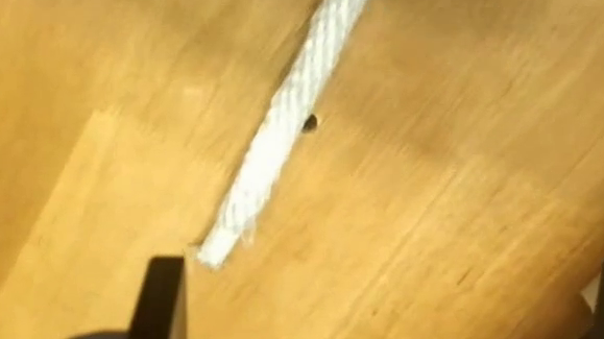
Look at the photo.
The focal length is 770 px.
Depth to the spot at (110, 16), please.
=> 321 millimetres
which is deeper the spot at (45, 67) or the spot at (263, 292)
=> the spot at (263, 292)
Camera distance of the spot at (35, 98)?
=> 337 millimetres
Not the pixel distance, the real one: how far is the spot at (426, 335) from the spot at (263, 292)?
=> 87 millimetres
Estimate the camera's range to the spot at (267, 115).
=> 334 millimetres
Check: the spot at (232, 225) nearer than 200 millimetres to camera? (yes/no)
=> no
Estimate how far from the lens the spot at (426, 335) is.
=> 393 millimetres
